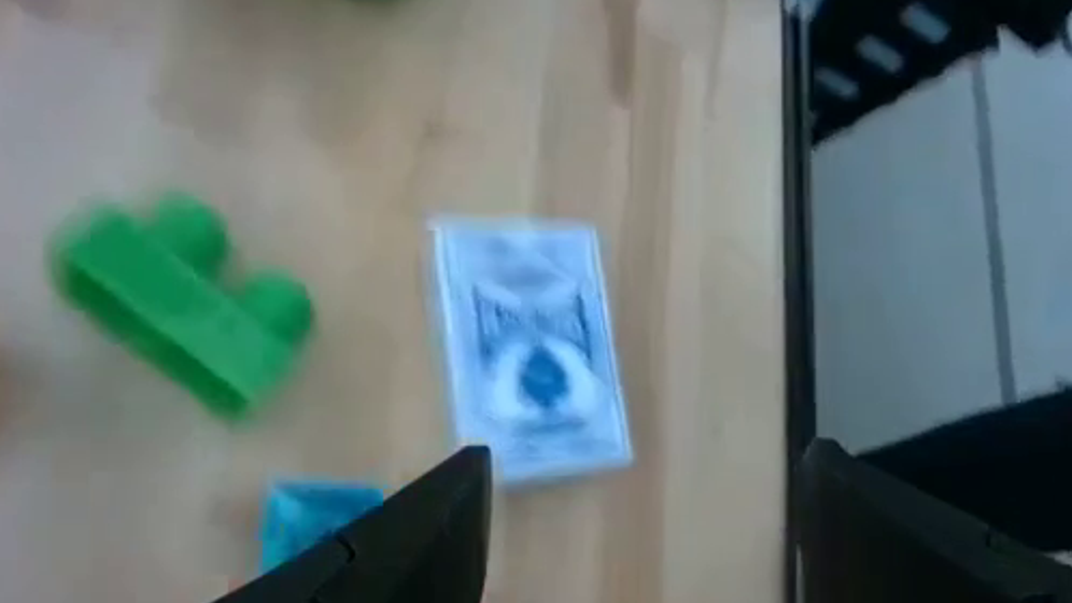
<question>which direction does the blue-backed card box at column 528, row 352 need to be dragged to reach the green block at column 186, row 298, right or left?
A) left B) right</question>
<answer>A</answer>
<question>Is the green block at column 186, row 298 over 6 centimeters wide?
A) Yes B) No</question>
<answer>B</answer>
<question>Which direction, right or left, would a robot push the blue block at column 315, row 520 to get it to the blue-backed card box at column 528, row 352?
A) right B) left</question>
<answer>A</answer>
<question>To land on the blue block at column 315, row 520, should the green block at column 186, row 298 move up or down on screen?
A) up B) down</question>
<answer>B</answer>
